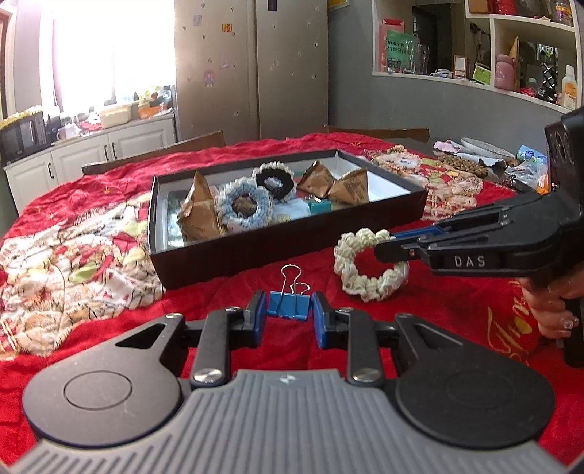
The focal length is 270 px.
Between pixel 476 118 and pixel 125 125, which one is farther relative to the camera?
pixel 125 125

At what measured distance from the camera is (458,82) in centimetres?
82.7

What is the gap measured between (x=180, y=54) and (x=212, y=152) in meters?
0.935

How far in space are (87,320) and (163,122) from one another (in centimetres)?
165.9

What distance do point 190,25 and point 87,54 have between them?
45.42 inches

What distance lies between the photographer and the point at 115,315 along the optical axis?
186mm

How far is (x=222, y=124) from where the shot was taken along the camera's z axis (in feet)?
4.445

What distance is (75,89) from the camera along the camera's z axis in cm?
140.1

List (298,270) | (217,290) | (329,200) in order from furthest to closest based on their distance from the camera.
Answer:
(329,200) > (298,270) > (217,290)

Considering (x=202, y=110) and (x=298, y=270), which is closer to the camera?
(x=298, y=270)

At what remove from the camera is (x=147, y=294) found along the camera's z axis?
212mm

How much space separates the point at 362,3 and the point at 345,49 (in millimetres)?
334

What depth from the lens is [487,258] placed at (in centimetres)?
11.5

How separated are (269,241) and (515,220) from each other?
0.649 ft

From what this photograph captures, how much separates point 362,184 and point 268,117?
127.4 centimetres

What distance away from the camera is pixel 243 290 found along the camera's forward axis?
22.2cm

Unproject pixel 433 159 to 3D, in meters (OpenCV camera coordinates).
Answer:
(0.331, -0.164, 0.544)

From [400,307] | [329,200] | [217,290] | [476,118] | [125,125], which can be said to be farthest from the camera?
[125,125]

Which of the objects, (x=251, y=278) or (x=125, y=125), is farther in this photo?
(x=125, y=125)

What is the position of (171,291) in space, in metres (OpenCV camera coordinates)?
(-0.102, 0.052, 0.217)

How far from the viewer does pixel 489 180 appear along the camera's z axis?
533 mm

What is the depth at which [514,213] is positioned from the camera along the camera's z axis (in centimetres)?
14.3

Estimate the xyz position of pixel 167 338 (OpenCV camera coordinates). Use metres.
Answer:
(-0.039, 0.034, 0.076)
